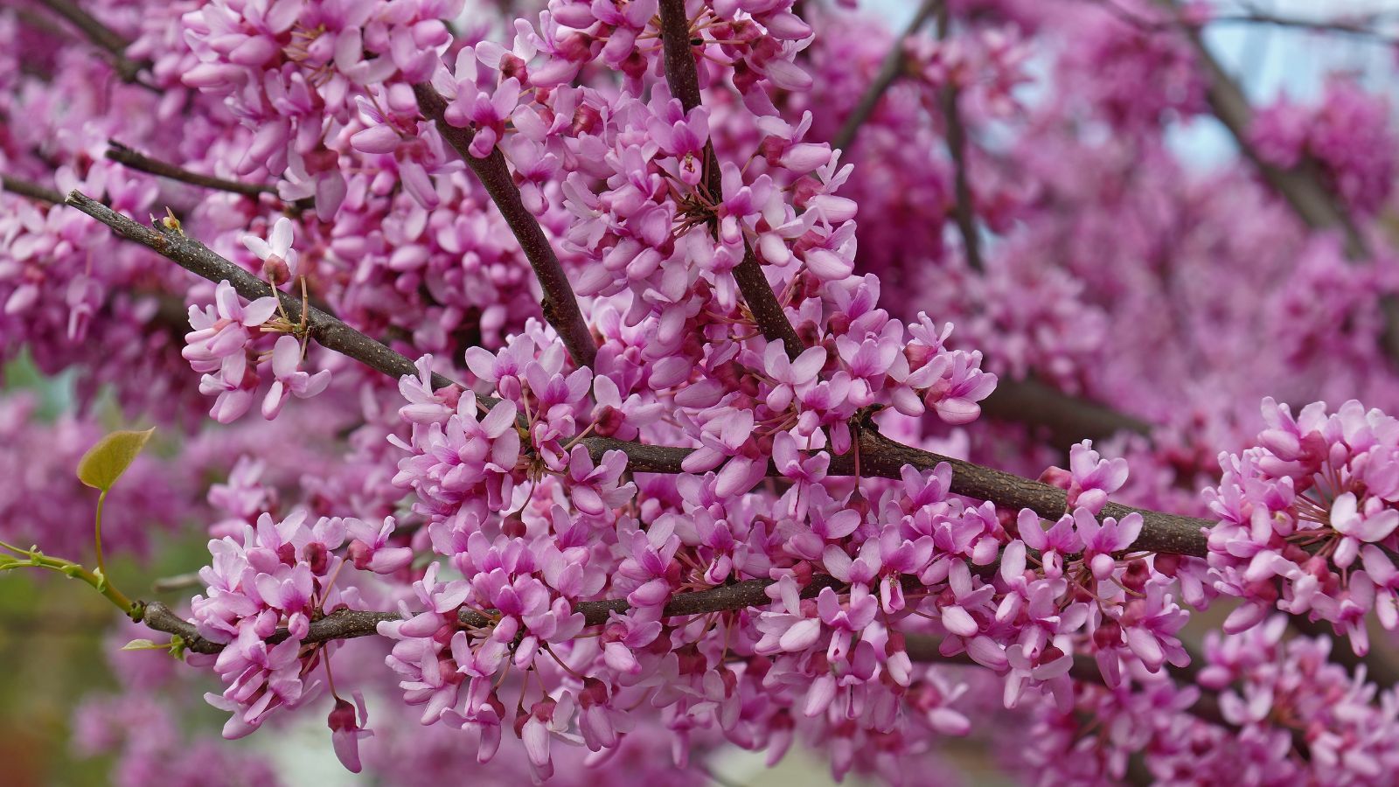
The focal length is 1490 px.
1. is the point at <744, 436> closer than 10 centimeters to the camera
No.
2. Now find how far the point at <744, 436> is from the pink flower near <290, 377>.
7.7 centimeters.
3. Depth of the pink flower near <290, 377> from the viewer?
25.1 centimeters.
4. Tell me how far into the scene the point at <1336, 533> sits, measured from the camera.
24.4 centimeters.
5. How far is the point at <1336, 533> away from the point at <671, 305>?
11.5 centimeters.
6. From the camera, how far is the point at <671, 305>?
24.4 centimeters.
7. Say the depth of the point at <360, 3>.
22.3 centimeters.
